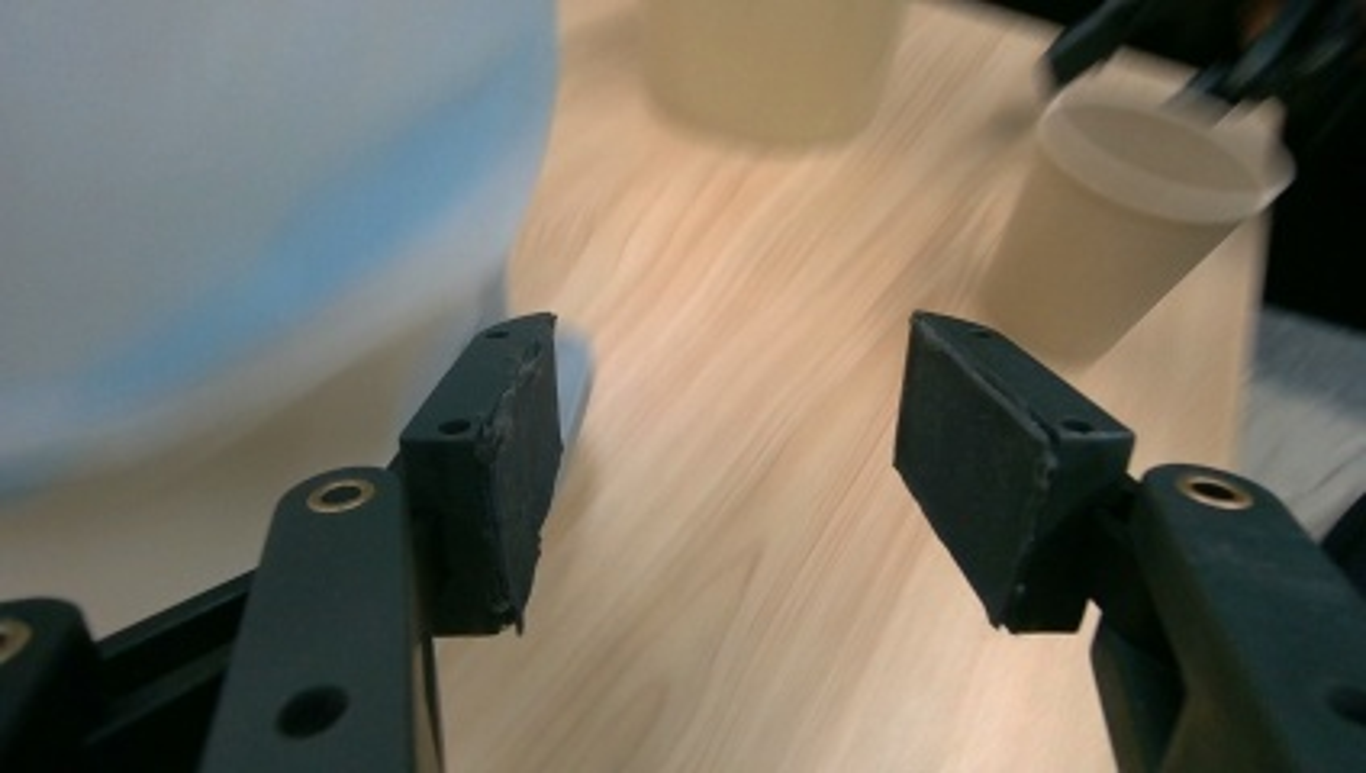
Width of the paper cup greater than 4 centimeters? Answer in JSON.
Answer: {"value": true}
